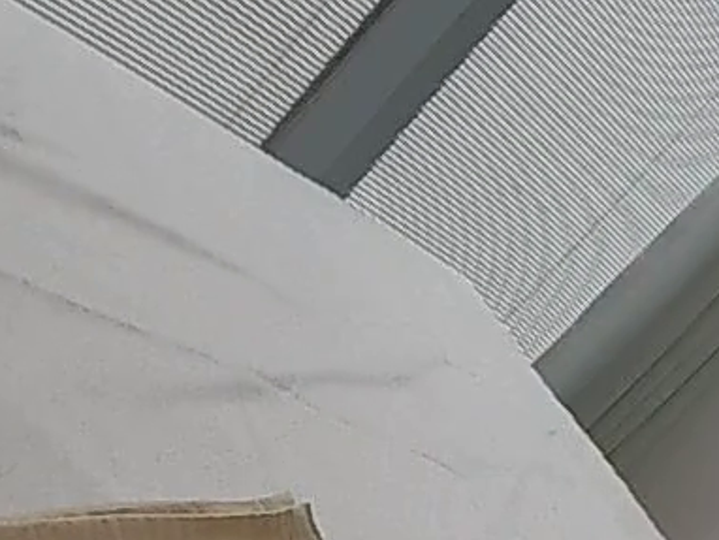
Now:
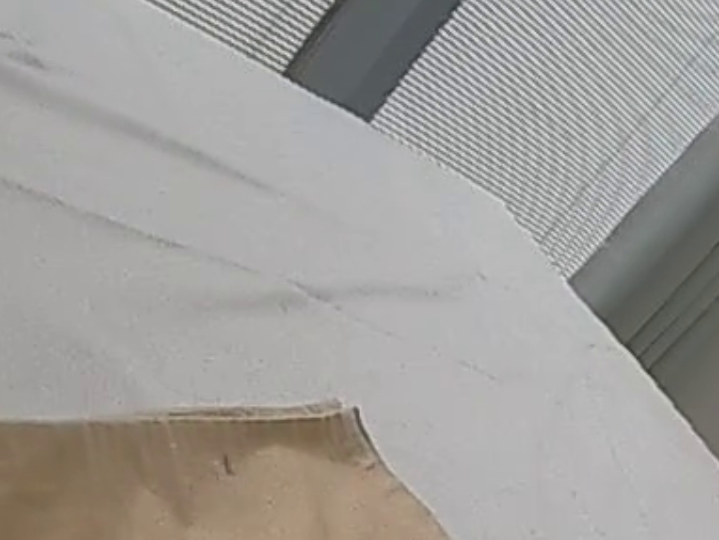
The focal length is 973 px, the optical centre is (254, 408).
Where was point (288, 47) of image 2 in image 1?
[268, 120]
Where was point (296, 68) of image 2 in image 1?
[275, 142]
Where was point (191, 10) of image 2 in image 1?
[174, 80]
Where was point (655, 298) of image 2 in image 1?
[619, 386]
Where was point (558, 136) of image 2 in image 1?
[533, 218]
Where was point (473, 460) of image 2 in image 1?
out of view
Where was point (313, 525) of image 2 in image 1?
out of view
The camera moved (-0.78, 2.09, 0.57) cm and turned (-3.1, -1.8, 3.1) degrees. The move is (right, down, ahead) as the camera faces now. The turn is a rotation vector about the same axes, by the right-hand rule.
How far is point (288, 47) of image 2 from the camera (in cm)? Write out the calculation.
Same point in image 1: (268, 120)
Lens distortion: too large to triangulate
Estimated depth ≈ 139.6 cm
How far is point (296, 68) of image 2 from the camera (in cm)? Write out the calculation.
Same point in image 1: (275, 142)
Lens distortion: too large to triangulate
Estimated depth ≈ 144.0 cm
